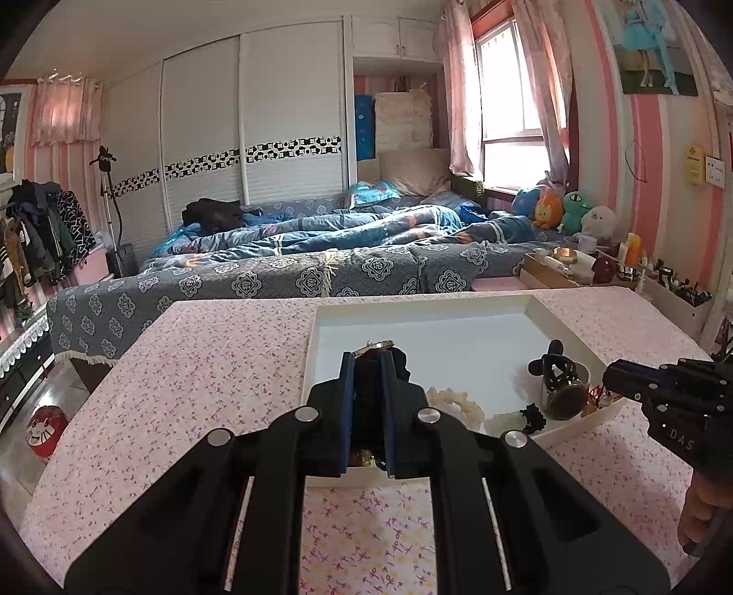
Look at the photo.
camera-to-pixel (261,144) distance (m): 2.25
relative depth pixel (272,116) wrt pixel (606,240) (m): 1.37
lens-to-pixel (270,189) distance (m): 2.44
